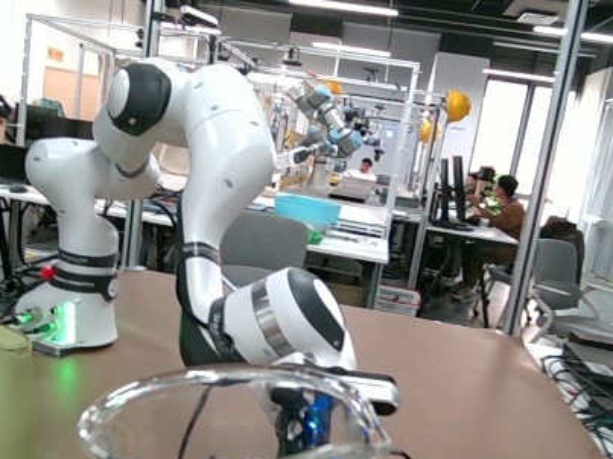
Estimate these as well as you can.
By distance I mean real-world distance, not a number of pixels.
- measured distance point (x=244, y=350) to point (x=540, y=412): 0.831 m
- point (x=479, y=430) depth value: 1.034 m
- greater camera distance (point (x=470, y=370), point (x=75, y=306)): point (x=470, y=370)
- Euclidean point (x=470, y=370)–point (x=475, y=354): 0.113 m
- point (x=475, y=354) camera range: 1.451 m
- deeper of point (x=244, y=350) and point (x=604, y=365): point (x=604, y=365)
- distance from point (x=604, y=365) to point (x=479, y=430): 0.534 m
